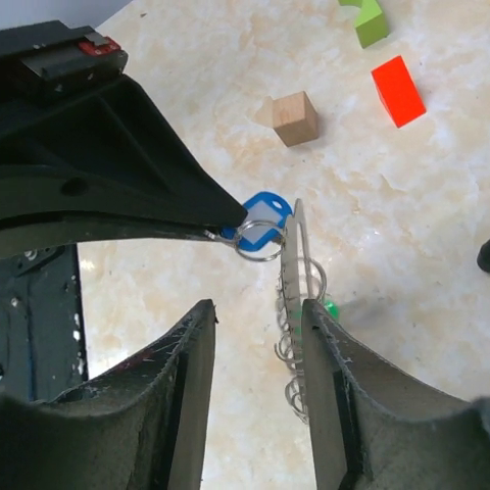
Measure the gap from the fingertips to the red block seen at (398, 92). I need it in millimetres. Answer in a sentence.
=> The Euclidean distance from the gripper fingertips to the red block seen at (398, 92) is 261 mm.
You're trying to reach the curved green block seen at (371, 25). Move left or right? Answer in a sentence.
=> The curved green block seen at (371, 25) is positioned to the gripper's right.
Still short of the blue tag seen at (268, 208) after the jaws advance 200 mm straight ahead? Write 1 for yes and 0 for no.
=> 0
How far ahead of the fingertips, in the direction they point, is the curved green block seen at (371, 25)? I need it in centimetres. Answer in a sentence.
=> In the pointing direction, the distance still to close between the jaws and the curved green block seen at (371, 25) is 31.0 cm.
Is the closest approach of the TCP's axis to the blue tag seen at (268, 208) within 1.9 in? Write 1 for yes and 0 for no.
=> 1
